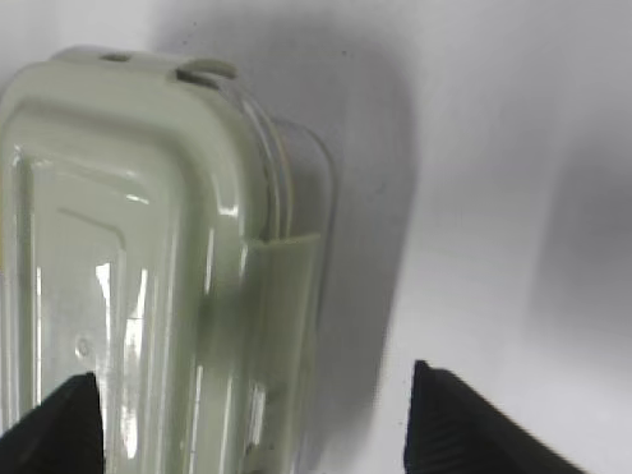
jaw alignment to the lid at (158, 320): 2.3 cm to the left, 0.3 cm up
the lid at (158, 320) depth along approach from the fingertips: 3.4 cm
